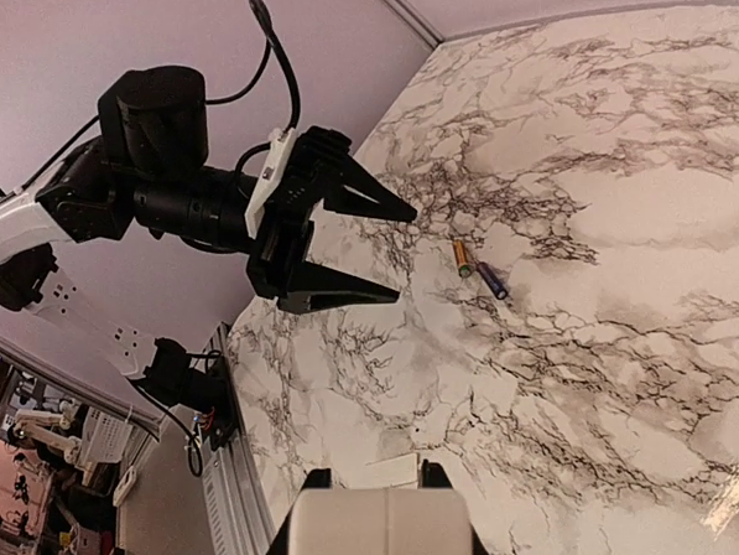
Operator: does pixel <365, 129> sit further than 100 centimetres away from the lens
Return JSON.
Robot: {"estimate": false}
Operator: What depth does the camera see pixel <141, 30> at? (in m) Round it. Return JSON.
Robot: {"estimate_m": 0.59}
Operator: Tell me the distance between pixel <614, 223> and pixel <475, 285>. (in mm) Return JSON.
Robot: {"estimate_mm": 132}
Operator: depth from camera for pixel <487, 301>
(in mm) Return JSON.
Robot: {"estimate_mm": 347}
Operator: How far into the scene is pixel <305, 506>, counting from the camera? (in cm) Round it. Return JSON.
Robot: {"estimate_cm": 7}
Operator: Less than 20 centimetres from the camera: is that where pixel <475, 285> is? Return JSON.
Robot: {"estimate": false}
